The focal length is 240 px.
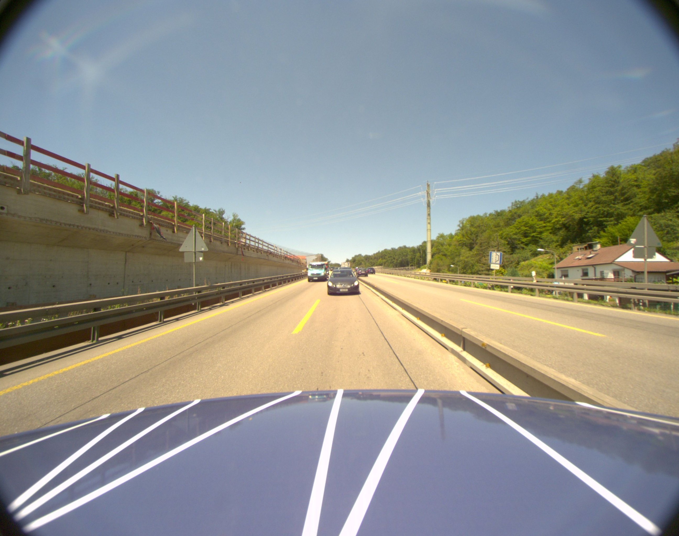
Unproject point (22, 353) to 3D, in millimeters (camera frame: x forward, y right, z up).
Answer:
(4034, -5393, -1394)

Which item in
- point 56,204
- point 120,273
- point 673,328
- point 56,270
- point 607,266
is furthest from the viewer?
point 607,266

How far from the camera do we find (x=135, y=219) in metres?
10.5

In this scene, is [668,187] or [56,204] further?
[668,187]

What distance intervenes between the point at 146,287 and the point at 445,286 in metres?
19.6

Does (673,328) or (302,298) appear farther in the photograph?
(302,298)

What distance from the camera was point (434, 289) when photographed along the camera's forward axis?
54.8 ft

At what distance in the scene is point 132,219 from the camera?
10.4 metres

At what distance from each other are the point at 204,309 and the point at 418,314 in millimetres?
9704

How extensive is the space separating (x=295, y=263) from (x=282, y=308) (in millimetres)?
44873

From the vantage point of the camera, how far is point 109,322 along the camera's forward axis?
558 centimetres

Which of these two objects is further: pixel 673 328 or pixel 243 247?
pixel 243 247

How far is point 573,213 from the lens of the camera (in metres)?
63.8

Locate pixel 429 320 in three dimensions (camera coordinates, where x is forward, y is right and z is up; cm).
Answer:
(517, 193, -109)

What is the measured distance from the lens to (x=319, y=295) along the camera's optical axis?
14247 millimetres

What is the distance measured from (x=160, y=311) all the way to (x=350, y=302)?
23.3 ft

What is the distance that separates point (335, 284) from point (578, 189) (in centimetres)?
9237

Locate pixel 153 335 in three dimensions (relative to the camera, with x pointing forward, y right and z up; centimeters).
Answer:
(645, -507, -176)

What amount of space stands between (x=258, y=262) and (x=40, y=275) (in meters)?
20.9

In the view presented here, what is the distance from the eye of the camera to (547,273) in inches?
2249

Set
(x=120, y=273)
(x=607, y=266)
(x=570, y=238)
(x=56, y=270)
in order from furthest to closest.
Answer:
(x=570, y=238), (x=607, y=266), (x=120, y=273), (x=56, y=270)

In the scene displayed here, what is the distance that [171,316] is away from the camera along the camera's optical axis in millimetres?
8998

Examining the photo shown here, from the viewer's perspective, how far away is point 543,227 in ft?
260
